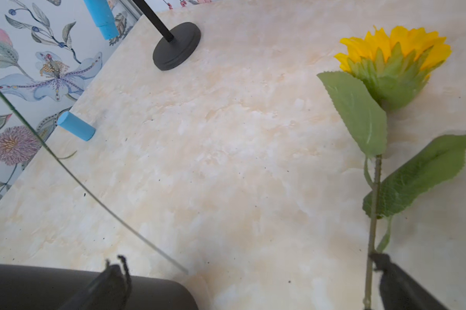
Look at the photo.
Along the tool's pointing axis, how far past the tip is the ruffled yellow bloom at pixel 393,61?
Approximately 14 cm.

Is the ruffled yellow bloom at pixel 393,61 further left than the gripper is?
No.

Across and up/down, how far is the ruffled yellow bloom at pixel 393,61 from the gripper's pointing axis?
Right by 11 cm / up by 5 cm.

